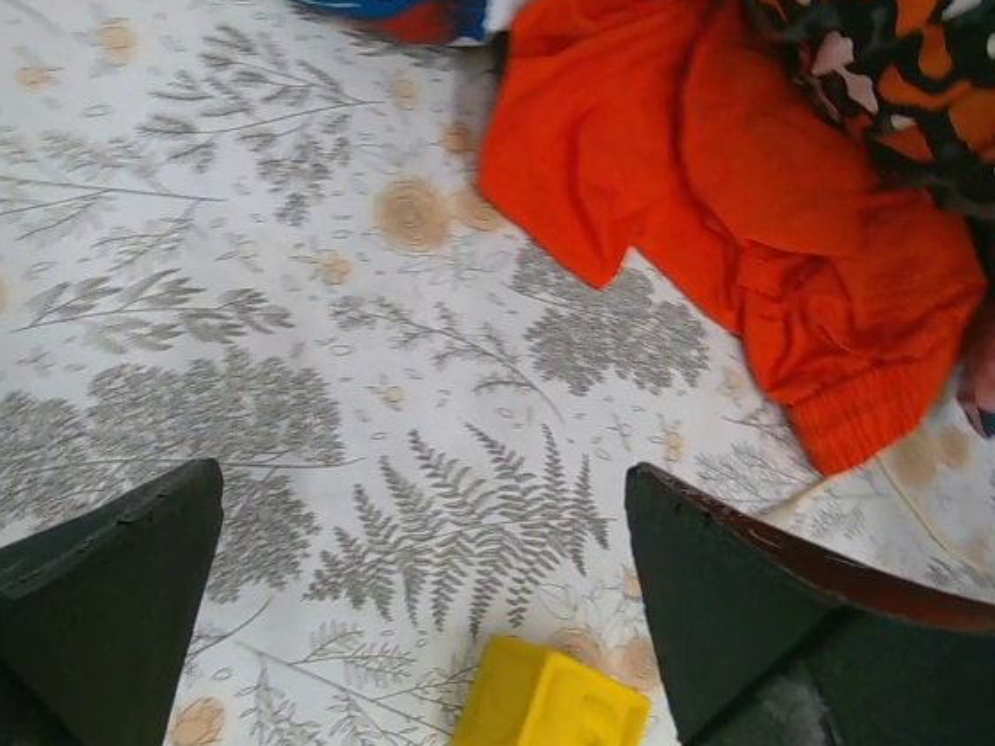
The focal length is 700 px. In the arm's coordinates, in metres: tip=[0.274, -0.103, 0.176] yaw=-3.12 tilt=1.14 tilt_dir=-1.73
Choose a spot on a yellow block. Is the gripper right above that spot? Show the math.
Yellow block: pixel (550, 727)
Where the gripper would land: (281, 515)
Offset right in the image ~ 0.101 m
Offset up in the image ~ -0.081 m
Image right, in the arm's axes = (cos(yaw), sin(yaw)) = (cos(-3.12), sin(-3.12)) = (-1.000, -0.022)
Image up, in the arm's axes = (-sin(yaw), cos(yaw)) = (0.022, -1.000)
Move = offset right * image right + offset up * image up = 0.101 * (-1.000, -0.022) + (-0.081) * (0.022, -1.000) = (-0.103, 0.079) m
Target = tip + move = (0.274, -0.103) + (-0.103, 0.079) = (0.171, -0.024) m
Distance to move = sqrt((-0.103)**2 + 0.079**2) = 0.130 m
Lined up (within 0.02 m)? 0.130 >= 0.02, so no
